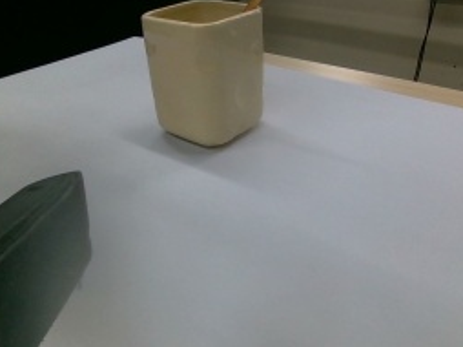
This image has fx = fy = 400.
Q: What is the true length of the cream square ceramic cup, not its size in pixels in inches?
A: 5.3 inches
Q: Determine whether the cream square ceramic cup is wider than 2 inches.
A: yes
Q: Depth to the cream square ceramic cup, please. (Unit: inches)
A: 11.6 inches
